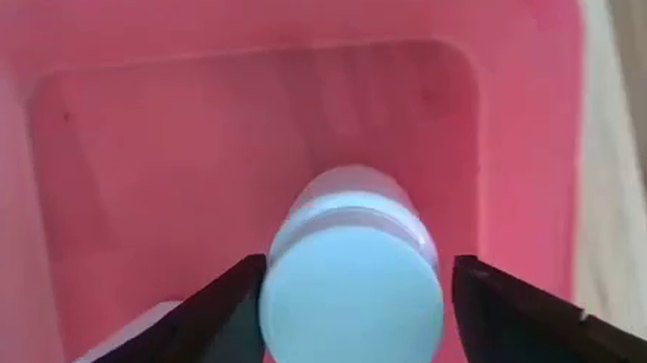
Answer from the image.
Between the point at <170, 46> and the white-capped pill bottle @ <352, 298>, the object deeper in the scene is the point at <170, 46>.
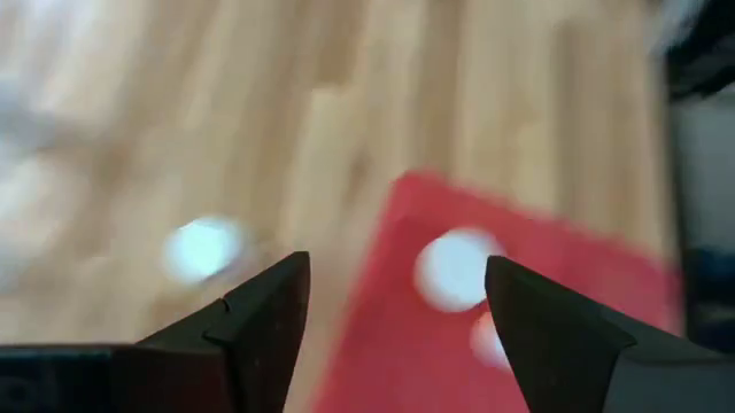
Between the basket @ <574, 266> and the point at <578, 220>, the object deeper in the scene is the point at <578, 220>.
